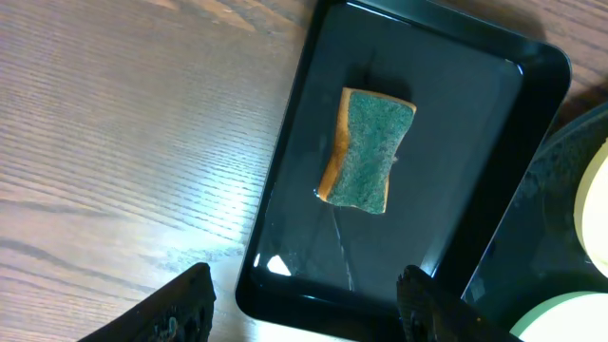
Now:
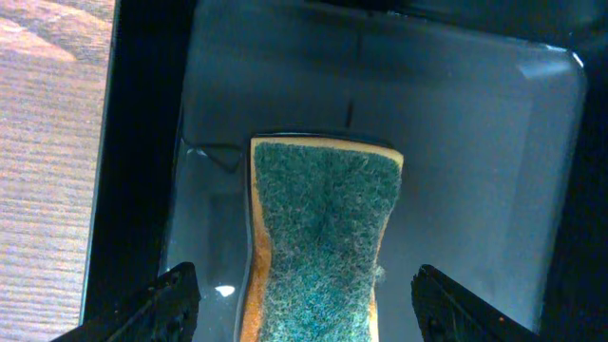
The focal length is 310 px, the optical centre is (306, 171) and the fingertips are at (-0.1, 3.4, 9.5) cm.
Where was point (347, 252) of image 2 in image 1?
[382, 147]
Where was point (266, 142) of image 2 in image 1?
[355, 91]
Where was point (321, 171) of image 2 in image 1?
[377, 109]
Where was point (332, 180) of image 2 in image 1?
[381, 114]
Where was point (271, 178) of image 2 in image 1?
[356, 108]
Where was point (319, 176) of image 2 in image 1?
[376, 111]
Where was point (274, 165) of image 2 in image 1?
[358, 103]
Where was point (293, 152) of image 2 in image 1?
[367, 98]
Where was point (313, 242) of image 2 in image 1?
[368, 141]
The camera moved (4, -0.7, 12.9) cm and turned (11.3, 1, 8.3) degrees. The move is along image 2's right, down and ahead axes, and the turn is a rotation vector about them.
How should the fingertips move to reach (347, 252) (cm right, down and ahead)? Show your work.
In image 1: (382, 147)
Lens distortion: small
Without the rotation = (382, 147) rotated by (-11.3, -1, -8.3) degrees = (377, 198)
Shift in y = 198 - 252 = -54 px
Pixels from centre = 198 - 171 = 27 px
Depth = (focal length · move down - pixels from centre · move ahead) / shift = (310 · (-0.7) - 27 · 12.9) / (-54) = (-217 - 348.3) / (-54) = -565.3 / (-54) = 10.5 cm
Right of the camera = (x - centre x) · depth / focal length = (347 - 306) · 10.5 / 310 = 1.4 cm
Down from the camera = (y - centre y) · depth / focal length = (252 - 171) · 10.5 / 310 = 2.7 cm
Offset = (right, down, depth) - fingertips = (1.4, 2.7, 10.5) - (-0.1, 3.4, 9.5) = (1.5, -0.7, 1.0) cm
Is that point where the fingertips would close? maybe
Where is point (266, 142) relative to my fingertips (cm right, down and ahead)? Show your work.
In image 1: (355, 91)
Lens distortion: small
Without the rotation = (355, 91) rotated by (-11.3, -1, -8.3) degrees = (341, 148)
Shift in x = 341 - 266 = 75 px
Pixels from centre = 341 - 306 = 35 px
Depth = (focal length · move right - pixels from centre · move ahead) / shift = (310 · 4 - 35 · 12.9) / 75 = (1240 - 451.5) / 75 = 788.5 / 75 = 10.5 cm
Right of the camera = (x - centre x) · depth / focal length = (266 - 306) · 10.5 / 310 = -1.4 cm
Down from the camera = (y - centre y) · depth / focal length = (142 - 171) · 10.5 / 310 = -1.0 cm
Offset = (right, down, depth) - fingertips = (-1.4, -1.0, 10.5) - (-0.1, 3.4, 9.5) = (-1.3, -4.4, 1.0) cm
Is that point where the fingertips would close? no
